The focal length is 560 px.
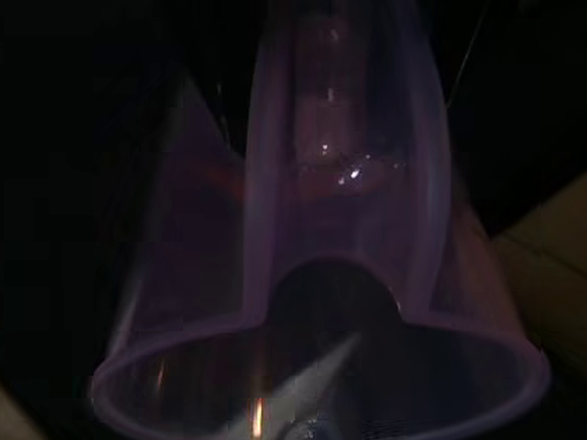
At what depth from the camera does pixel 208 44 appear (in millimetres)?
70

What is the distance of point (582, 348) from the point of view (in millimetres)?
885

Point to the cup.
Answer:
[323, 345]

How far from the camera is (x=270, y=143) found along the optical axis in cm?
7.8

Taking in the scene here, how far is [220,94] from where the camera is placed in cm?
7.2

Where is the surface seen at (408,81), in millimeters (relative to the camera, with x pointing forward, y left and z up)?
(75, -15, 19)

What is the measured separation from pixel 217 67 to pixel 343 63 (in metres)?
0.02

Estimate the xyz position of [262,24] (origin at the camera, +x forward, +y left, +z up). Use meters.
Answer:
(0.071, 0.004, 0.025)

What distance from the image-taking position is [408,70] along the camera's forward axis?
0.246 ft

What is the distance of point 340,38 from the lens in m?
0.08

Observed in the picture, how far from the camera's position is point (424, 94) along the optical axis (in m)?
0.07

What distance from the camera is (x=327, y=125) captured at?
0.270 ft

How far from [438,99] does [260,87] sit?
0.079ft
